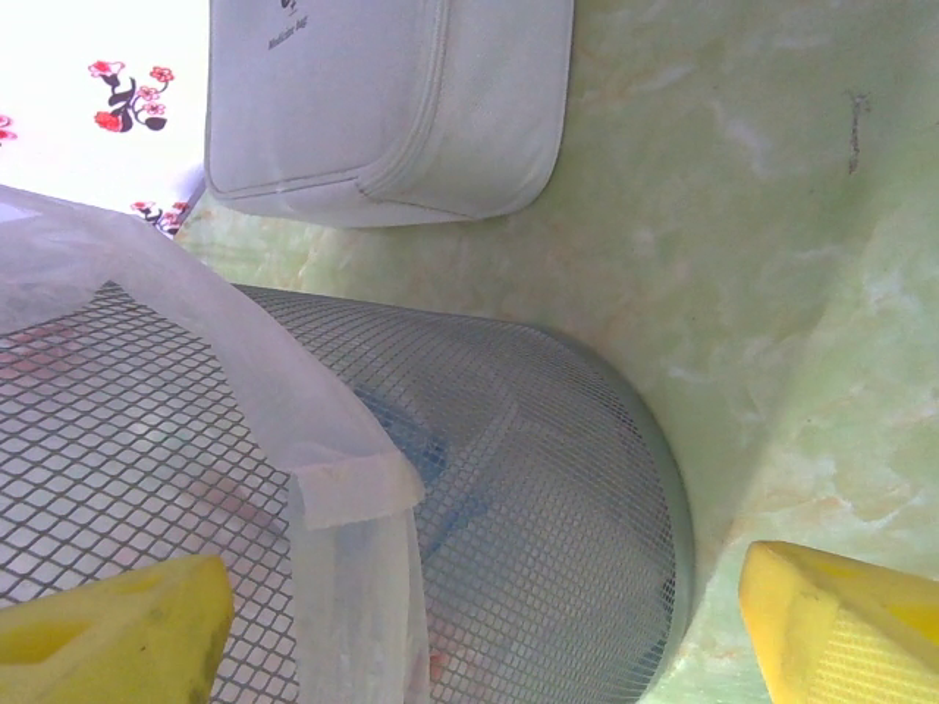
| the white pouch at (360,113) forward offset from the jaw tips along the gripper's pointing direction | 8.5 inches |
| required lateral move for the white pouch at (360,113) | Left |
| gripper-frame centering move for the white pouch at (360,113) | Left 2.1 inches, then up 2.5 inches |
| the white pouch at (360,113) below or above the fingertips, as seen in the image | Above |
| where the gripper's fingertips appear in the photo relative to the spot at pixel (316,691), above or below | Above |
